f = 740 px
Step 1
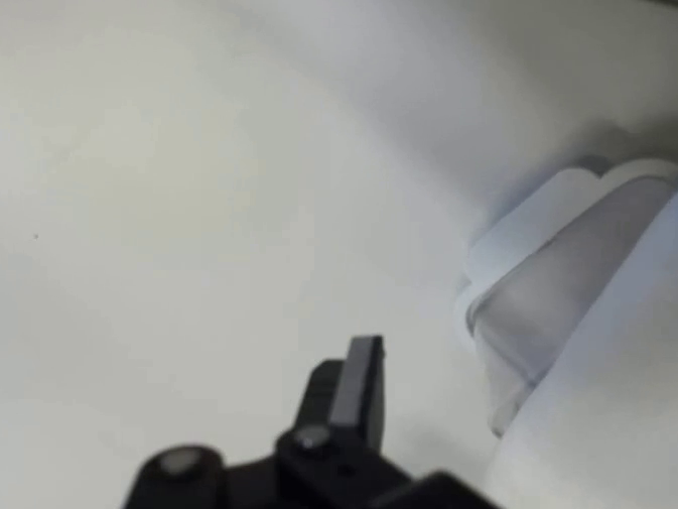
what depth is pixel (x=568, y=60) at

237 millimeters

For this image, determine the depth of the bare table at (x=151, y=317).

320 millimeters

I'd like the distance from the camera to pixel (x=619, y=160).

249 millimeters

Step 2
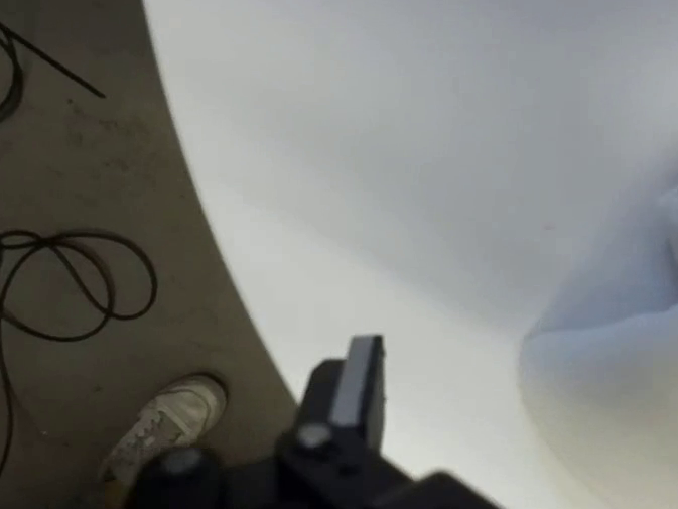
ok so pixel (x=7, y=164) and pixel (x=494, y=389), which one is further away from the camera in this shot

Pixel (x=7, y=164)

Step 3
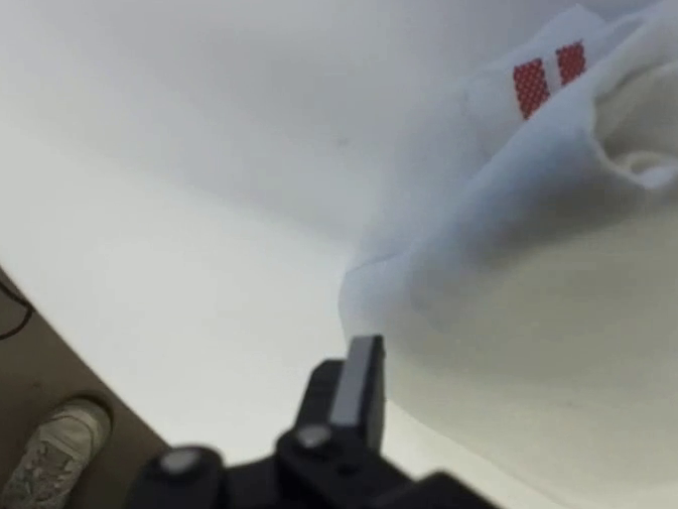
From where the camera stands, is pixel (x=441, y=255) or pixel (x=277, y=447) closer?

Pixel (x=277, y=447)

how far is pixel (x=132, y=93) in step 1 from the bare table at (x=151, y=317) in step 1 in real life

95 millimeters

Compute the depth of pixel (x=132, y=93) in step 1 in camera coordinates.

274 millimeters

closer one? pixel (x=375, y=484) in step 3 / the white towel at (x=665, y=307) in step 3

Pixel (x=375, y=484) in step 3

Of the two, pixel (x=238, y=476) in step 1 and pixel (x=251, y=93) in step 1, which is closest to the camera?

Pixel (x=238, y=476) in step 1

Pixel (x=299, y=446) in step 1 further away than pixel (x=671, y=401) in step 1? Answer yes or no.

No

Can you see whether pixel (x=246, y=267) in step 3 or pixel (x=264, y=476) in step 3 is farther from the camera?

Pixel (x=246, y=267) in step 3

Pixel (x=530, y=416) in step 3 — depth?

248 millimeters

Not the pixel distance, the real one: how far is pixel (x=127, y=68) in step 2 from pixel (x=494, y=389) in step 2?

968 millimeters

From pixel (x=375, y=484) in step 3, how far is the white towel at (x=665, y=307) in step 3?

155 millimeters

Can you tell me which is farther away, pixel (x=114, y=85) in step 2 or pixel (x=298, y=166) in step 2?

Pixel (x=114, y=85) in step 2

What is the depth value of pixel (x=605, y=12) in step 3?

209 millimeters

